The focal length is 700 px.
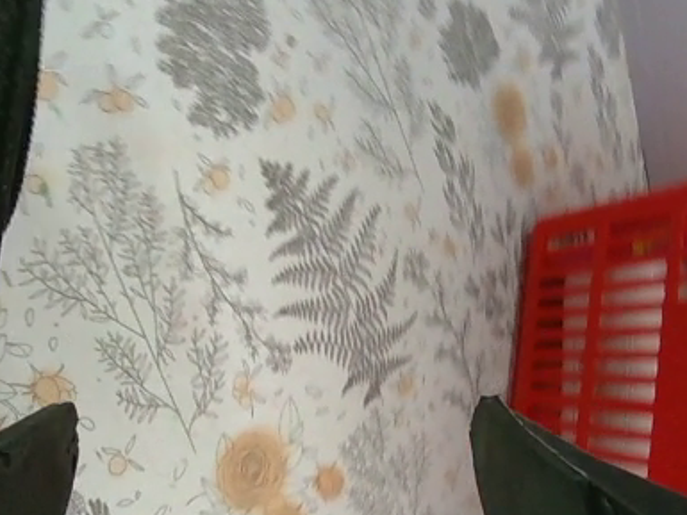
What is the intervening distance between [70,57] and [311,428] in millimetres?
226

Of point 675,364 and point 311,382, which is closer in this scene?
point 311,382

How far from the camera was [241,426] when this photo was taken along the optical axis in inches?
14.10

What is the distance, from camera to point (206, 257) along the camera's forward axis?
34.9 centimetres

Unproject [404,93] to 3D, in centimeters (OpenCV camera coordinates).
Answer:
(3.6, -10.0, 45.0)

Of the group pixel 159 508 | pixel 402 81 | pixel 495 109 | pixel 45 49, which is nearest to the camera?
pixel 45 49

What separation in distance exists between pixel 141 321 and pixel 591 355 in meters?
0.292

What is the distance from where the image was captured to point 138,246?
1.067 feet

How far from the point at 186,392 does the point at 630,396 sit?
27.1 cm

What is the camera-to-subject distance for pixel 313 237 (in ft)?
1.300

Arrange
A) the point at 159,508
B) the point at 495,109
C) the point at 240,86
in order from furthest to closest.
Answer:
the point at 495,109, the point at 240,86, the point at 159,508

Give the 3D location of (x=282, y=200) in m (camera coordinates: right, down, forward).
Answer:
(-0.033, -0.030, 0.383)

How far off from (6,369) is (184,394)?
87 millimetres

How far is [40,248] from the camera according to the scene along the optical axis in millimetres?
294

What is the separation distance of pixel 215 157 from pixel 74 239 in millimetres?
86

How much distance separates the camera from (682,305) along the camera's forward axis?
1.387 feet

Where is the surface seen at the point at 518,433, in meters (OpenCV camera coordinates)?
(0.030, 0.031, 0.122)

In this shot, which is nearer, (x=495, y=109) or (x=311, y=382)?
(x=311, y=382)

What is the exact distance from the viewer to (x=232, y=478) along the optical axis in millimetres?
352

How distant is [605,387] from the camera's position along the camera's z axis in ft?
1.477

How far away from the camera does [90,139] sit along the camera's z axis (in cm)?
31.3

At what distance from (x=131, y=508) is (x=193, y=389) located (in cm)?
6.4

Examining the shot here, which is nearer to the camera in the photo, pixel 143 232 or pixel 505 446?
pixel 505 446
